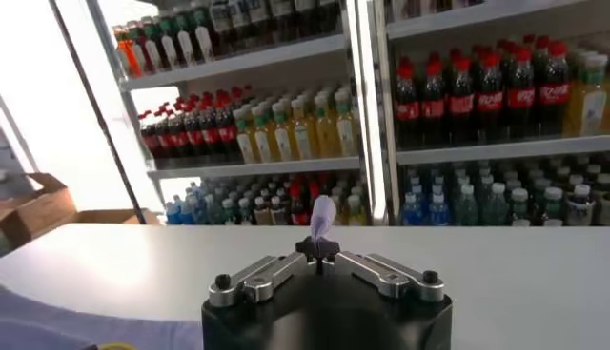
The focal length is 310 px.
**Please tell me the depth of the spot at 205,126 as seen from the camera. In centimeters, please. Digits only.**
112.7

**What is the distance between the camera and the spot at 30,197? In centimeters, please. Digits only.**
221.4

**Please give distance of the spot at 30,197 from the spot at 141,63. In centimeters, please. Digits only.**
184.2

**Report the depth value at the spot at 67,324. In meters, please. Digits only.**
0.386

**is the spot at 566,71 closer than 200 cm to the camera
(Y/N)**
Y.

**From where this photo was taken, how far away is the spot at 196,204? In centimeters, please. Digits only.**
126.5

